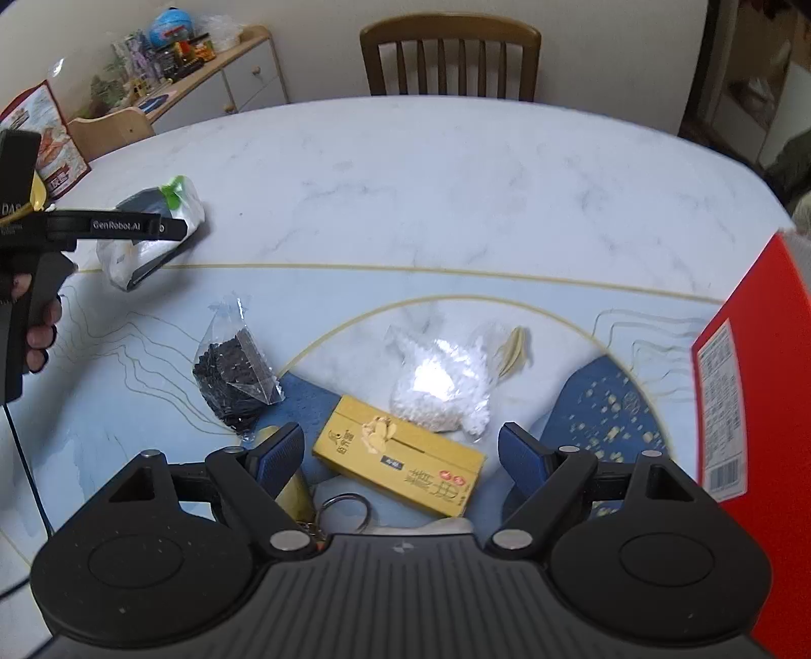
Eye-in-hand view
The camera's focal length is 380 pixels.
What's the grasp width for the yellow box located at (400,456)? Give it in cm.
3.1 centimetres.
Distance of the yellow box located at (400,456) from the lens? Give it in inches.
6.1 inches.
